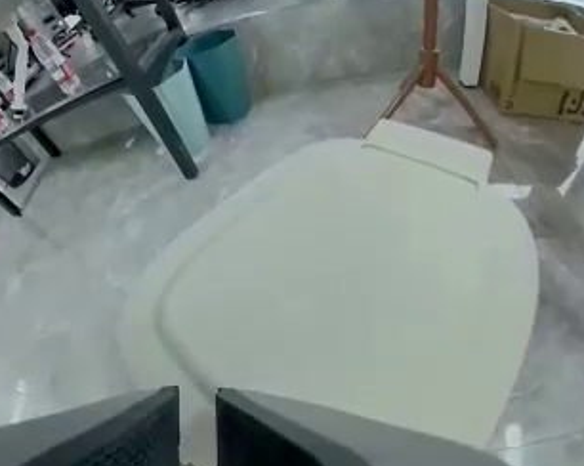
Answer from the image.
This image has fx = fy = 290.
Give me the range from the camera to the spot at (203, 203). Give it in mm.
823
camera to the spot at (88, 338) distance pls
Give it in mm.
591
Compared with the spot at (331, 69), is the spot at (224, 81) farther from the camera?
No.
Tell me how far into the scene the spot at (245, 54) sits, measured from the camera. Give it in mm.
1014
